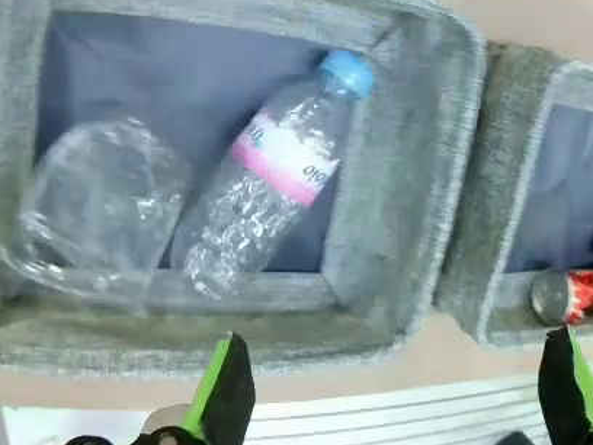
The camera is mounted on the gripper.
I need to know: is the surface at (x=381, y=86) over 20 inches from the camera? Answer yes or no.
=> no
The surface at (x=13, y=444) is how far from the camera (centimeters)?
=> 51.2 centimeters
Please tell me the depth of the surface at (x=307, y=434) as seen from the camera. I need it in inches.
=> 24.9 inches
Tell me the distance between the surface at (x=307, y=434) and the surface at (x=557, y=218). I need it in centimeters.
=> 40.3 centimeters
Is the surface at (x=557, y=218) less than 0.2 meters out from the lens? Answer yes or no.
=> no
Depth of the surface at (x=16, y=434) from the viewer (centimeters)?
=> 51.1 centimeters
